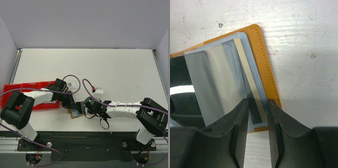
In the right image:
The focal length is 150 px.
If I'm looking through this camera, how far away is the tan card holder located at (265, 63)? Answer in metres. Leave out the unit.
0.145
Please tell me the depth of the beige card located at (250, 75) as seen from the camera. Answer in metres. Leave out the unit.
0.147
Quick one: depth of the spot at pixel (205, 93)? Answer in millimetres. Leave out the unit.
157
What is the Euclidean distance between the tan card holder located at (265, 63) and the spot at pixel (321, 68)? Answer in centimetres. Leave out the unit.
5.1
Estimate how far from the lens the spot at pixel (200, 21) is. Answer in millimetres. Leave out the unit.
156
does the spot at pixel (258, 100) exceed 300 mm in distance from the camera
Nope
